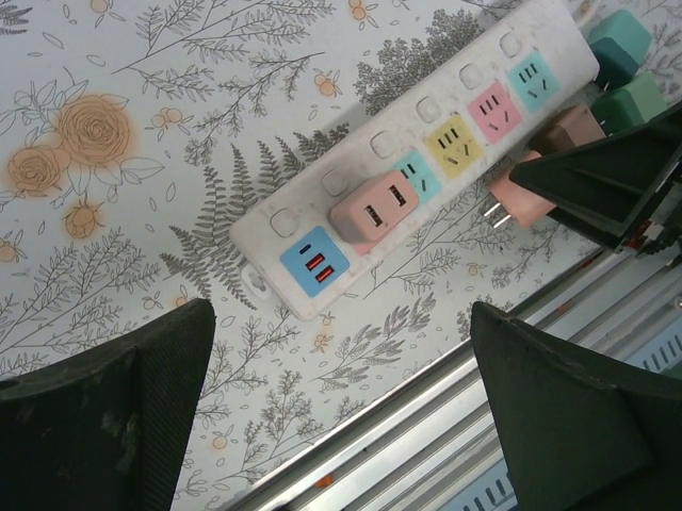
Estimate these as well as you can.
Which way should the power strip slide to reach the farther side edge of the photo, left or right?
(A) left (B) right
(A) left
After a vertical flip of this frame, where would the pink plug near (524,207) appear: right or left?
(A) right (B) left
(A) right
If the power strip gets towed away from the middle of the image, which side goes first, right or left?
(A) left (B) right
(B) right
